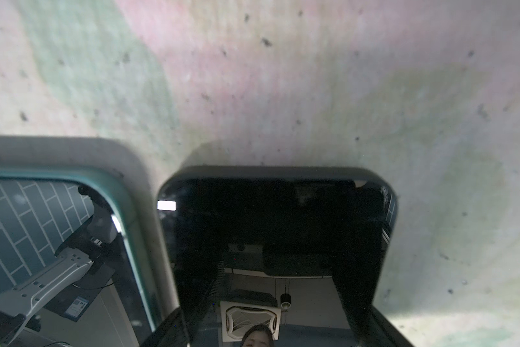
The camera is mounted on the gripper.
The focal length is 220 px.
Input: What is the two-direction offset between the gripper axis and the teal-rimmed phone at pixel (x=39, y=240)?
Output: left: 0.075 meters, up: 0.042 meters
Input: What is the two-direction offset between the gripper axis and the glossy black phone at pixel (x=273, y=240)?
Output: right: 0.002 meters, up: 0.043 meters
